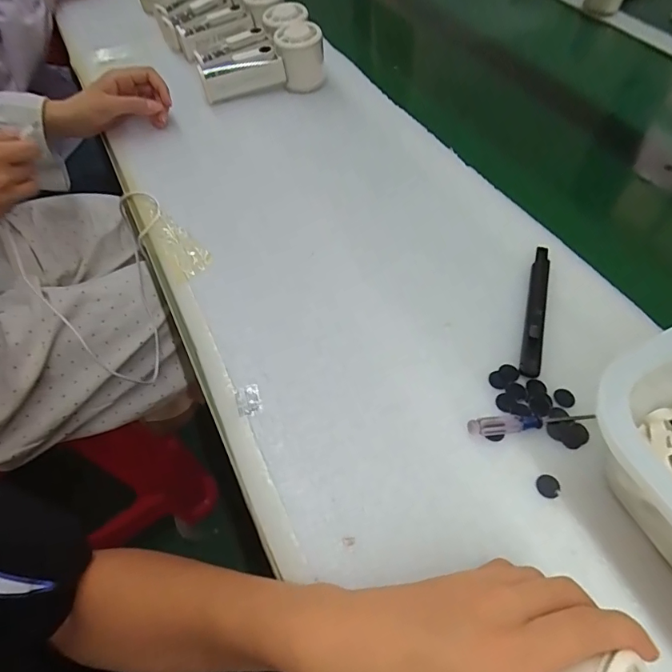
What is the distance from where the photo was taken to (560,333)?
0.362m

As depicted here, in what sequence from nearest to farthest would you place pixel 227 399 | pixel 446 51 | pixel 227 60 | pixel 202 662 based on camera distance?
pixel 202 662 → pixel 227 399 → pixel 227 60 → pixel 446 51

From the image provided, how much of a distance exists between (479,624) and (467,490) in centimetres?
10.9

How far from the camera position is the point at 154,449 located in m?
0.854

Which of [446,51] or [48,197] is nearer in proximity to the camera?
[48,197]

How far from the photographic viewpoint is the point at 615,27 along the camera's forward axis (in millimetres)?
721

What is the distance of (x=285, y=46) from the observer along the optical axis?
1.755ft

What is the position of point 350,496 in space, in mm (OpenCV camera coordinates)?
(10, 105, 294)

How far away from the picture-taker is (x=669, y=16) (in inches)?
27.93

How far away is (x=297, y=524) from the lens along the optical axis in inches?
11.14

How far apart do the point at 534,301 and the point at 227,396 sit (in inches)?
10.02

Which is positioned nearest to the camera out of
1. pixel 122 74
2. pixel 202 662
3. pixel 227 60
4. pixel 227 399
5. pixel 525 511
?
pixel 202 662

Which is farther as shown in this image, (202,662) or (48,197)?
(48,197)

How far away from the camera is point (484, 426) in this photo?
1.018 ft

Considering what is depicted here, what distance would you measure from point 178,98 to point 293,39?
0.156 metres

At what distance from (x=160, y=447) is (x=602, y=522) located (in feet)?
2.581

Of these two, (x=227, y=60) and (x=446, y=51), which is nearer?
(x=227, y=60)

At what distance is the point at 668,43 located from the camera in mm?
726

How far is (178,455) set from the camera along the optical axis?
95.7cm

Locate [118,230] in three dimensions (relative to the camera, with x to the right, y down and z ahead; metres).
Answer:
(-0.300, -0.146, 0.619)

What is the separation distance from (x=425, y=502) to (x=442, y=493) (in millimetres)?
13

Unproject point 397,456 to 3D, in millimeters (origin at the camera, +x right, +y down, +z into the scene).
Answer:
(42, 82, 308)

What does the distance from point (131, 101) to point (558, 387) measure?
1.647ft
